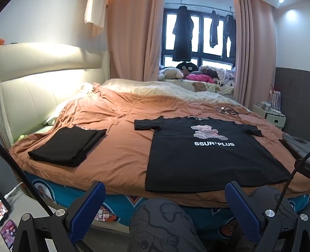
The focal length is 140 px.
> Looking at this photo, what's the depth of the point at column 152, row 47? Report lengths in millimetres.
1713 mm.
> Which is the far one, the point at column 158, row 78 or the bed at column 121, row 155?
The point at column 158, row 78.
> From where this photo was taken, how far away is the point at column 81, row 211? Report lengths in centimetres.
6.5 cm.
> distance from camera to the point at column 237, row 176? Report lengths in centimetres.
35.9 cm.
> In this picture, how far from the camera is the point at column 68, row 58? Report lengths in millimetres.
1062 mm.
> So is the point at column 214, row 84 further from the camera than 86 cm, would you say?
Yes.
